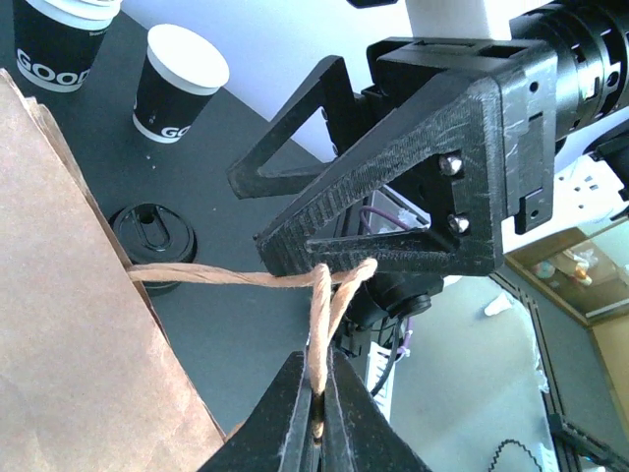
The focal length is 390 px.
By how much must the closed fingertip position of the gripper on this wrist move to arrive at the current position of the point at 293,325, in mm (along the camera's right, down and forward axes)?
(-27, 69, 354)

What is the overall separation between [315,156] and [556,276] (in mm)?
3208

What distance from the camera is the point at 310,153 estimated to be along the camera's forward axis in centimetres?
65.4

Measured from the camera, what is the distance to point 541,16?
148 millimetres

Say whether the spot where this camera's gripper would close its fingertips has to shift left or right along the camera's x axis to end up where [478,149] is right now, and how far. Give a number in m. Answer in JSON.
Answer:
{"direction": "right", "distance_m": 0.044}

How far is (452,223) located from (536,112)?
4.0 centimetres

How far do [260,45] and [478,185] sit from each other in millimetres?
591

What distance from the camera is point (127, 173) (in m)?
0.418

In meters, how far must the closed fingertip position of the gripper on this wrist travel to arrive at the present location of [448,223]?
0.065

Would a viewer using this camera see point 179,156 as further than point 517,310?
No

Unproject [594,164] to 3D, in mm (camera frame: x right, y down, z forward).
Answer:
(279, -74, 382)

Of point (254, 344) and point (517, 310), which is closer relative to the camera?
point (254, 344)

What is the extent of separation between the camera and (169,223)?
14.42 inches

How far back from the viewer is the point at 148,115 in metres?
0.434

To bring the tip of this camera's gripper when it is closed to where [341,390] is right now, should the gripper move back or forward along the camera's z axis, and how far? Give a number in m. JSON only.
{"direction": "back", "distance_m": 0.026}

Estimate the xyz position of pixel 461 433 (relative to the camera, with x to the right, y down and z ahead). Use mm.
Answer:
(200, 267, 523)

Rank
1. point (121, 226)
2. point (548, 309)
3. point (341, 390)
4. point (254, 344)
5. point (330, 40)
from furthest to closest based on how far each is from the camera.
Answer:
1. point (548, 309)
2. point (330, 40)
3. point (254, 344)
4. point (121, 226)
5. point (341, 390)

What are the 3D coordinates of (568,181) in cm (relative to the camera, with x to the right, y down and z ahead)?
(25.5, -5.8, 38.4)

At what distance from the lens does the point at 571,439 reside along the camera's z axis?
2.147ft

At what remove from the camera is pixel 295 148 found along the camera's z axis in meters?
0.635

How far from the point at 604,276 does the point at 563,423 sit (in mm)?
3080

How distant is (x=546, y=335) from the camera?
85.8cm

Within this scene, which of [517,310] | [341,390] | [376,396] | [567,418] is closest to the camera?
[341,390]

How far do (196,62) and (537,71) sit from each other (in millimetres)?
390

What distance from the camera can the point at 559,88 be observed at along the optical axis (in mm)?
139

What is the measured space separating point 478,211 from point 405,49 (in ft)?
0.240
